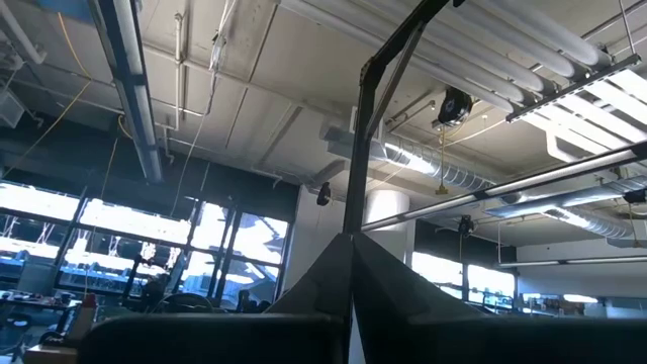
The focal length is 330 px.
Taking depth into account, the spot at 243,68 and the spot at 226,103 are 0.58 m apart.
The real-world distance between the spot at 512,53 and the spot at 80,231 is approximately 4.57 m.
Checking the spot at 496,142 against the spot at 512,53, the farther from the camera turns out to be the spot at 496,142.
